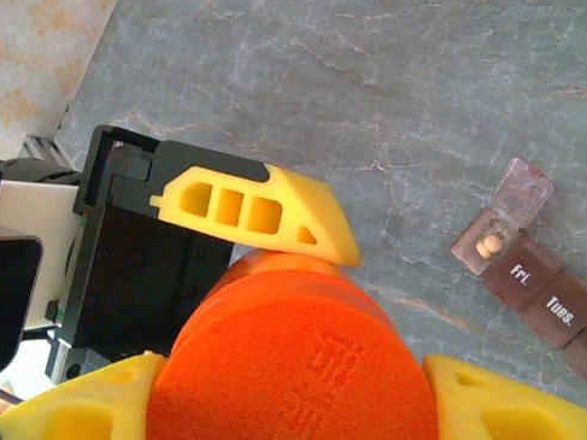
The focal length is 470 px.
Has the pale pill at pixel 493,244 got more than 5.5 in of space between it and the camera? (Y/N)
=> Y
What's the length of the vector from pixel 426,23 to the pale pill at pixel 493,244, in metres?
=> 0.17 m
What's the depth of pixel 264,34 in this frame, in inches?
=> 17 in
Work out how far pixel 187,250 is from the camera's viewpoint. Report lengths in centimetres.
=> 19 cm
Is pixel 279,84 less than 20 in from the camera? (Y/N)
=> Y
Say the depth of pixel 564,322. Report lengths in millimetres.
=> 258 mm
